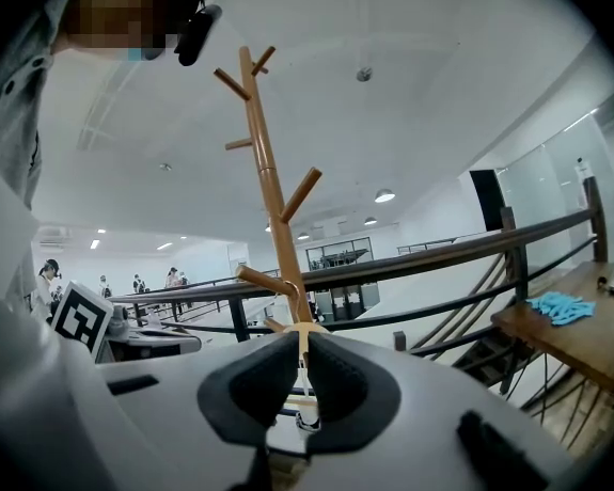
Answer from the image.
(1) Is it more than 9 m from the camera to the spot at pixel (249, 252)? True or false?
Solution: False.
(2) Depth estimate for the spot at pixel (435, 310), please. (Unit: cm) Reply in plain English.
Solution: The depth of the spot at pixel (435, 310) is 52.3 cm.
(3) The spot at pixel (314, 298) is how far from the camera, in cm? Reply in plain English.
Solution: The camera is separated from the spot at pixel (314, 298) by 793.5 cm.
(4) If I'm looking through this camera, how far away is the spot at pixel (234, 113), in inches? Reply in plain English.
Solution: The spot at pixel (234, 113) appears at a camera distance of 82.6 in.
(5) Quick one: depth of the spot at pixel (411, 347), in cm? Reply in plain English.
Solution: The spot at pixel (411, 347) has a depth from the camera of 168.8 cm.
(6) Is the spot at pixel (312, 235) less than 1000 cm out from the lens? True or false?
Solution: True.
